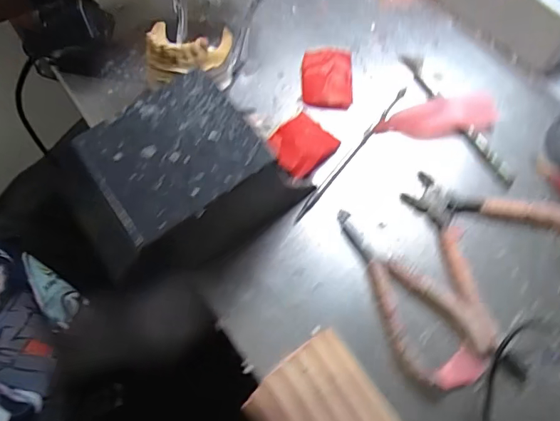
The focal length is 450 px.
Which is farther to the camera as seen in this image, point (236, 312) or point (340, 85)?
point (340, 85)

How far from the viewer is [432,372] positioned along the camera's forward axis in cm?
28.3

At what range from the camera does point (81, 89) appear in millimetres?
381

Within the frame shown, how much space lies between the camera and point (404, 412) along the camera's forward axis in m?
0.279

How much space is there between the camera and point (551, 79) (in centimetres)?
38.4

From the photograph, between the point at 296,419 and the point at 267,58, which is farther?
the point at 267,58

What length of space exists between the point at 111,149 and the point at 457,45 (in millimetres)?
306

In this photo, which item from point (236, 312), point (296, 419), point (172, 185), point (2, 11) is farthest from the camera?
point (2, 11)

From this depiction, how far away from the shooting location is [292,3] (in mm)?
415

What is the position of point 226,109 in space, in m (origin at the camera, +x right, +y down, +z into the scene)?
(-0.032, -0.060, 0.269)

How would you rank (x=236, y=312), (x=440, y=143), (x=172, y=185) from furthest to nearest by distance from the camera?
(x=440, y=143) > (x=236, y=312) > (x=172, y=185)

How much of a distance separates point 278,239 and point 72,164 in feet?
1.036

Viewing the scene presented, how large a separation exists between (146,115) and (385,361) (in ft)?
0.701

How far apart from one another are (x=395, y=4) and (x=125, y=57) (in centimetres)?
24.9

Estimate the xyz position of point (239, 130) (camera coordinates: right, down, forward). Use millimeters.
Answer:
(-24, -47, 262)

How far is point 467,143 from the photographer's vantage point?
1.158 feet

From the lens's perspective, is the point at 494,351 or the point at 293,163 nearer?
the point at 494,351

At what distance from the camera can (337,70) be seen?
0.379m

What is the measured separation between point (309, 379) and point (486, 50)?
312mm

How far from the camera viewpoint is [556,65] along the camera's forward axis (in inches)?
15.12

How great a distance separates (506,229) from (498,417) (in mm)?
128

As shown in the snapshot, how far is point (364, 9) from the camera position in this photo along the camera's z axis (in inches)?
16.31

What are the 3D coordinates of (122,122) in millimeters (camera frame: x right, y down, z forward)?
(-93, -52, 267)
